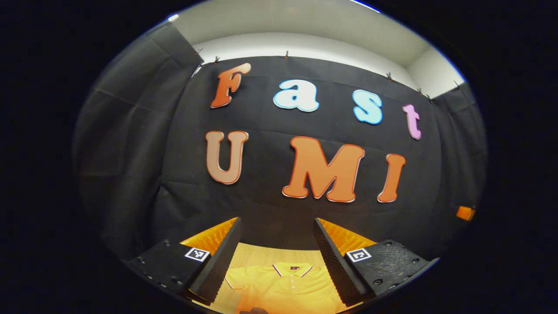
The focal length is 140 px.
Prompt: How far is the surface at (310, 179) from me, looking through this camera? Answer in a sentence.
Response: In camera coordinates, the surface at (310, 179) has a depth of 0.651 meters.

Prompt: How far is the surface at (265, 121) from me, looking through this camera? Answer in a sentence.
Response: In camera coordinates, the surface at (265, 121) has a depth of 0.704 meters.

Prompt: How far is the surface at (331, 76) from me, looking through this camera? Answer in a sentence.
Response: In camera coordinates, the surface at (331, 76) has a depth of 0.721 meters.

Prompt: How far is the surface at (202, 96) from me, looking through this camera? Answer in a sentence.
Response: In camera coordinates, the surface at (202, 96) has a depth of 0.768 meters.

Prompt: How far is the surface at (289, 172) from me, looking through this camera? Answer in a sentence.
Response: In camera coordinates, the surface at (289, 172) has a depth of 0.668 meters.

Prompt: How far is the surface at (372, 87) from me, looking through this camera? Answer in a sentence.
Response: In camera coordinates, the surface at (372, 87) has a depth of 0.690 meters.

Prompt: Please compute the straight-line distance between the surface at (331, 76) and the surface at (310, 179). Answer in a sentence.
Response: Taking depth into account, the surface at (331, 76) and the surface at (310, 179) are 0.760 meters apart.

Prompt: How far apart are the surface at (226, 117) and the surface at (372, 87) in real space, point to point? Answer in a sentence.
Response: In the real scene, the surface at (226, 117) and the surface at (372, 87) are separated by 1.011 meters, point to point.

